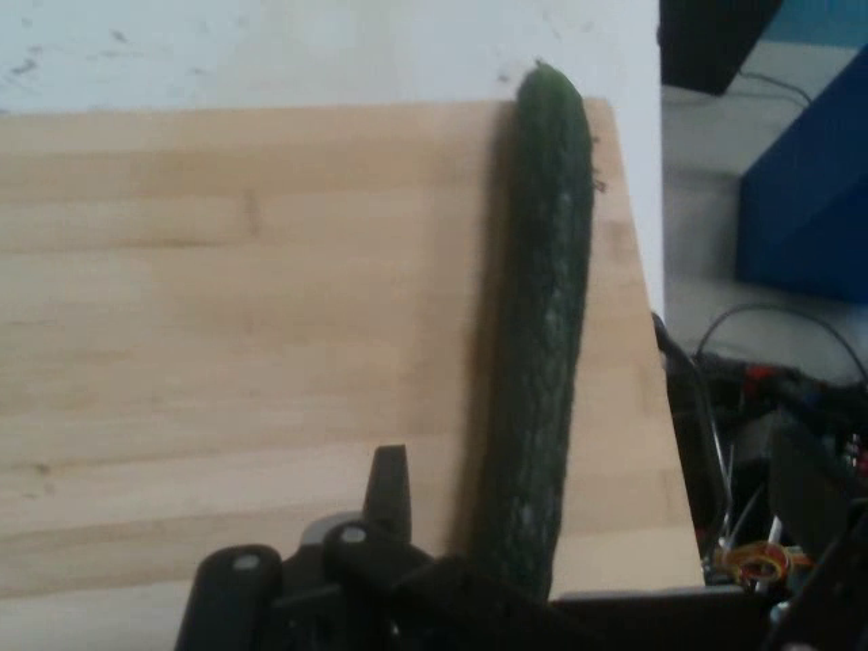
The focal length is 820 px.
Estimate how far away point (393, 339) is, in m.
0.362
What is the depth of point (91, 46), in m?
0.396
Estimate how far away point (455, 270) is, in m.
0.375
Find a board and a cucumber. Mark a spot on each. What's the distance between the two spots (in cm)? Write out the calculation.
Board: pixel (243, 270), depth: about 36.4 cm
Cucumber: pixel (549, 312), depth: about 33.8 cm
Gap across the image: about 13.4 cm
Depth gap = 36.4 - 33.8 = 2.6 cm
Total distance = sqrt(gap across the image^2 + depth gap^2) = sqrt(13.4^2 + 2.6^2) = 13.6 cm
